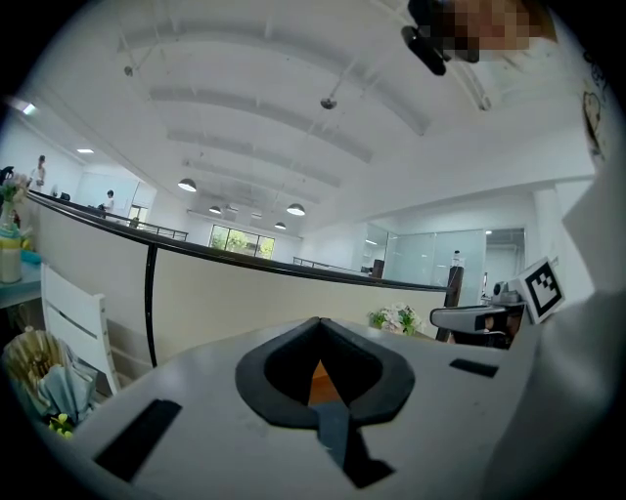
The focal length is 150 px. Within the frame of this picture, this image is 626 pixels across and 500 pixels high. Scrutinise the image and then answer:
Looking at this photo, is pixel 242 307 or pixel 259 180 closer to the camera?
pixel 242 307

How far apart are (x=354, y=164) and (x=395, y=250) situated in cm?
281.1

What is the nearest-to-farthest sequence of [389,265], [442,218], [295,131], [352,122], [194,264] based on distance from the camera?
[194,264] < [352,122] < [295,131] < [442,218] < [389,265]

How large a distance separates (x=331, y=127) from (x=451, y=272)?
325.8 cm

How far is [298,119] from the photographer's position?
7.724 ft

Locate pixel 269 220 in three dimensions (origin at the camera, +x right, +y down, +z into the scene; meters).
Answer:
(-1.890, -1.092, 5.621)

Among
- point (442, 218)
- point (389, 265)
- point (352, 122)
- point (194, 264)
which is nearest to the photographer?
point (194, 264)

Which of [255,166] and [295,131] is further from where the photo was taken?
[255,166]

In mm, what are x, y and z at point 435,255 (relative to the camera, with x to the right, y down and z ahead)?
(2960, 196, 3081)

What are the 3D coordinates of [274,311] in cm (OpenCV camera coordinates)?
(-14.2, 21.2, 45.5)

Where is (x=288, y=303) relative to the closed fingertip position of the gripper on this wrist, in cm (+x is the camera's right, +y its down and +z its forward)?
(-10.6, 13.6, 36.5)

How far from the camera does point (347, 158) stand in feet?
10.740

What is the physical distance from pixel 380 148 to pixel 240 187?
4381mm

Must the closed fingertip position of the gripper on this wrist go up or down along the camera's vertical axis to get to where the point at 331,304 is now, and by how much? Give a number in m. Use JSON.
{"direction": "down", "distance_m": 0.164}

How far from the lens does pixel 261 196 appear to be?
502.9 cm

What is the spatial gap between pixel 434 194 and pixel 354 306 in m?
2.115

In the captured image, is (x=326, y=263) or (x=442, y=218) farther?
(x=326, y=263)

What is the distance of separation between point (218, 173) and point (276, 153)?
2.003 m

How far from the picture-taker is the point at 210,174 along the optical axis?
12.538 feet

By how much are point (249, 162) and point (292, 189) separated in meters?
1.592

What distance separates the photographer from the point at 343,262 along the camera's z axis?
12.366 ft

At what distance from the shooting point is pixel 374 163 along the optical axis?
3150mm

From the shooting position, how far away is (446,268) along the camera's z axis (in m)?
2.755

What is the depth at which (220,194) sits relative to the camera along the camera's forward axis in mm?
4838

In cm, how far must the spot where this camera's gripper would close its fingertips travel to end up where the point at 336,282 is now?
45.6

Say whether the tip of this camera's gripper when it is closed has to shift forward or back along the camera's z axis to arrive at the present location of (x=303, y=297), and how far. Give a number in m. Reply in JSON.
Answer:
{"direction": "forward", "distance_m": 0.387}

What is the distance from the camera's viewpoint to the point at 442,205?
1.697 m
